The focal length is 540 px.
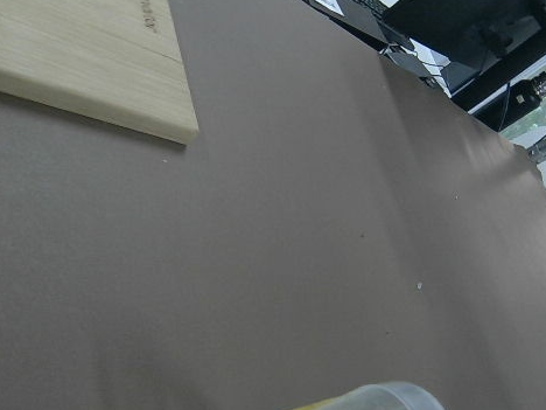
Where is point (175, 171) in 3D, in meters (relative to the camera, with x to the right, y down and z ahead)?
(-0.065, -0.023, 0.373)

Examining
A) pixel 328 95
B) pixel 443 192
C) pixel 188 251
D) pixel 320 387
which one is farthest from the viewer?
pixel 443 192

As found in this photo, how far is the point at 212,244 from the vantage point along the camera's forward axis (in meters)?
0.36

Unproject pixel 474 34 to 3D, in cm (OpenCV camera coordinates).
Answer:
(33.2, -28.1, 88.9)

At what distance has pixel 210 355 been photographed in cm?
31.9

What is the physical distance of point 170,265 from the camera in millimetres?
331

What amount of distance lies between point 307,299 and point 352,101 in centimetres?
31.5

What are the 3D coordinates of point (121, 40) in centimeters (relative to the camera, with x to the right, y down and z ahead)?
(-9.9, -10.9, 37.3)

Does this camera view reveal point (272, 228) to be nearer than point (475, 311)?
Yes

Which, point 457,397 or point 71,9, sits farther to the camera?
point 457,397

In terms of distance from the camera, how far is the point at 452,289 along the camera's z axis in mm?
601

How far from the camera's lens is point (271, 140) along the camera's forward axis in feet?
1.56

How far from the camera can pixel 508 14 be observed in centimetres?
87.8

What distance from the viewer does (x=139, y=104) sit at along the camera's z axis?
1.168 feet

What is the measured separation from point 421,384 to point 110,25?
0.38m

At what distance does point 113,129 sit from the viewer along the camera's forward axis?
0.35 m

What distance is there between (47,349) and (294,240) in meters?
0.22

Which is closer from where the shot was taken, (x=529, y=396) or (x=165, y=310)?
(x=165, y=310)

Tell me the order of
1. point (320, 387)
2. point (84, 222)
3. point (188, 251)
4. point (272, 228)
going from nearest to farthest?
1. point (84, 222)
2. point (188, 251)
3. point (320, 387)
4. point (272, 228)

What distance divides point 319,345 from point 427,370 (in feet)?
0.49

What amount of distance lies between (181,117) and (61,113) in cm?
7.9

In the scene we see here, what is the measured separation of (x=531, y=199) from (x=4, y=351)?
3.431ft

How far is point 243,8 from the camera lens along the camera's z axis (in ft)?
1.81
